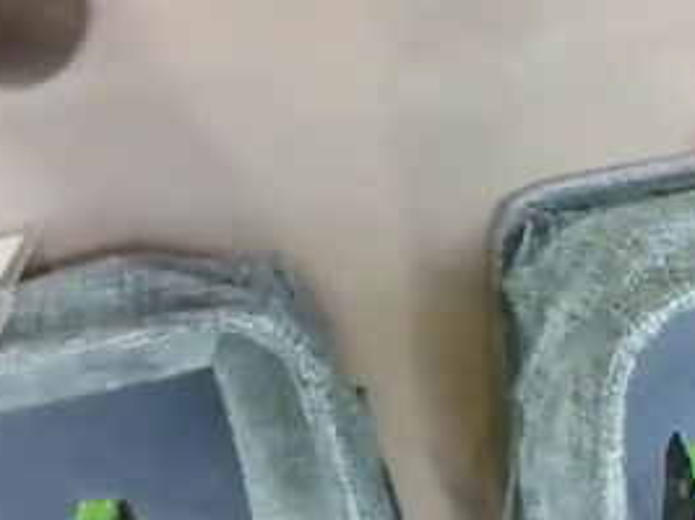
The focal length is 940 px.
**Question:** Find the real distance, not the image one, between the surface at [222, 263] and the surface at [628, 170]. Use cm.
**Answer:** 14.5

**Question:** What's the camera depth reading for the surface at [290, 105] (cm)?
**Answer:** 31.5

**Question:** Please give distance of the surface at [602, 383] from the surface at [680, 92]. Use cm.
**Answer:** 14.9

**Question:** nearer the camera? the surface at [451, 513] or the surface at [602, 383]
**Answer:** surface at [602, 383]

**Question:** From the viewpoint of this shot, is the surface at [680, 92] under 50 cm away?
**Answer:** yes

